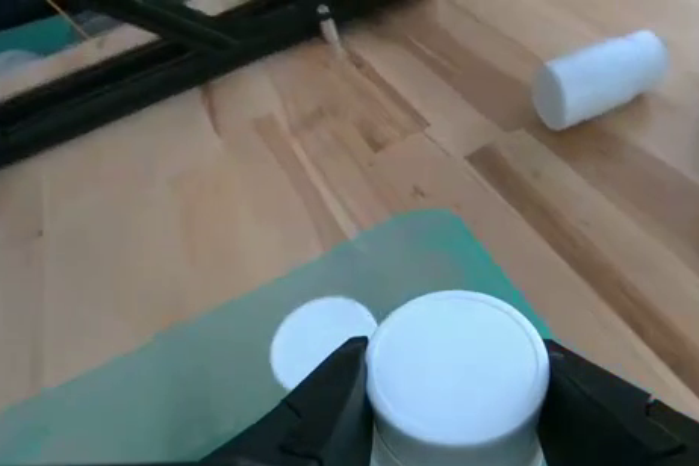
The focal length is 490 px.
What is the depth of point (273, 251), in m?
0.284
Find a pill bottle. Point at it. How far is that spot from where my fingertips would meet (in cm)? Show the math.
Where the fingertips would meet: pixel (460, 356), depth ≈ 10.9 cm
Pill bottle: pixel (453, 397), depth ≈ 8.8 cm
Ahead = object depth - fingertip depth = 8.8 - 10.9 = -2.1 cm
Right of the fingertips ≈ -0.3 cm
Down from the fingertips ≈ 0.4 cm
Distance = √(ahead² + right² + down²) = √((-2.1)² + (-0.3)² + 0.4²) = 2.2 cm
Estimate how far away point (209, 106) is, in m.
0.393
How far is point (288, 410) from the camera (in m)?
0.071
